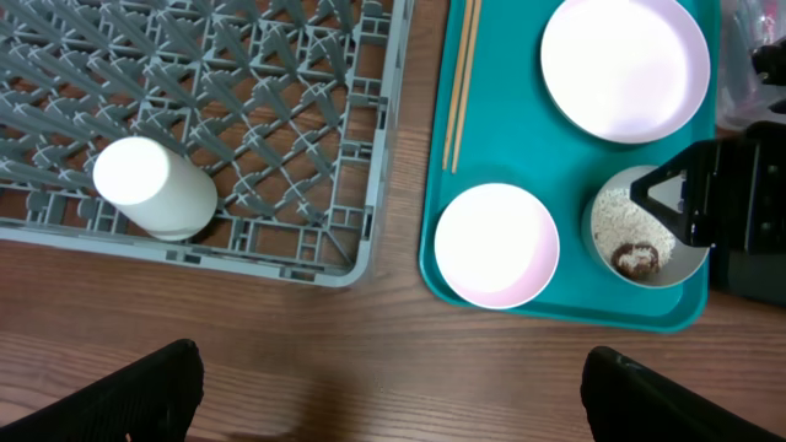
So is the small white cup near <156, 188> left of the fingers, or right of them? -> left
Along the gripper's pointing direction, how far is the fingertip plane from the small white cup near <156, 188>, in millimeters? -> 210
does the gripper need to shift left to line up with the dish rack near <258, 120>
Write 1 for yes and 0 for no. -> 1
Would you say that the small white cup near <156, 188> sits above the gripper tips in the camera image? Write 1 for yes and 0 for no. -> 1
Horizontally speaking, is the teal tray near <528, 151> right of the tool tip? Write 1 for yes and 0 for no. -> 1
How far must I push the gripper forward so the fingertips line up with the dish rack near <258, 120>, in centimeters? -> 36.8
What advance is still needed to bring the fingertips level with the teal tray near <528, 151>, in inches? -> 14.1
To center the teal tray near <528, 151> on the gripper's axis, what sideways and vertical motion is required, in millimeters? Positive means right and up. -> 148, -52
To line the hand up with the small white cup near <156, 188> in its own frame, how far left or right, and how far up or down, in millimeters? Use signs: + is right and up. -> -180, -38
